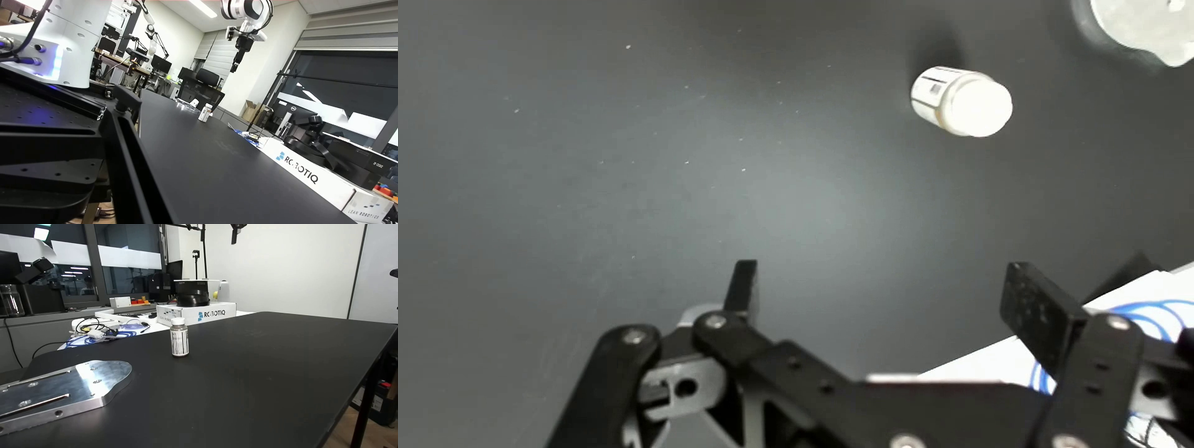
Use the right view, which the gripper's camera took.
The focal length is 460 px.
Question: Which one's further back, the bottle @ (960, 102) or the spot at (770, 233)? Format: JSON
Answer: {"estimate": "spot at (770, 233)"}

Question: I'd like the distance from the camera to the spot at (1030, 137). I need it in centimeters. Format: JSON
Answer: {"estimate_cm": 48.0}

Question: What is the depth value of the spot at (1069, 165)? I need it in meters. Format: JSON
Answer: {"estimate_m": 0.498}

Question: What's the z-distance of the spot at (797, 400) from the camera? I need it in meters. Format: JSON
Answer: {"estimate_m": 0.081}

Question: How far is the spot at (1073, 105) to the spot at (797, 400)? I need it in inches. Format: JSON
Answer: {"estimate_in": 19.9}

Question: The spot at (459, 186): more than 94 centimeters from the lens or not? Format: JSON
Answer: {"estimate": false}

